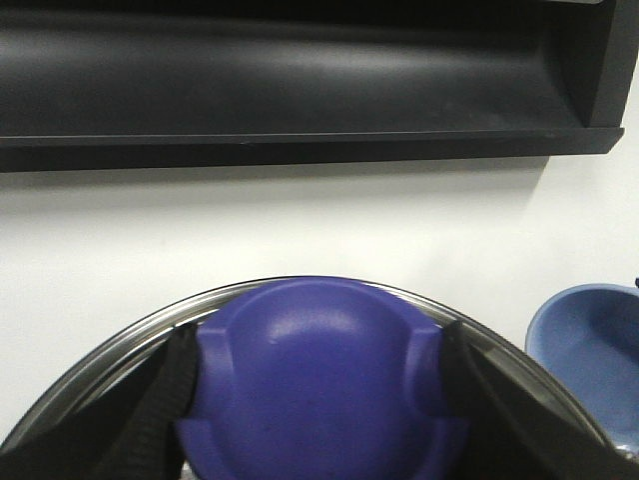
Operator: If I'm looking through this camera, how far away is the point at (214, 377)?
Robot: 101 mm.
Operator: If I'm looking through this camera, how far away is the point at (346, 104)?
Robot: 375 mm.
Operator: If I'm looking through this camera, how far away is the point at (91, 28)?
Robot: 335 mm.
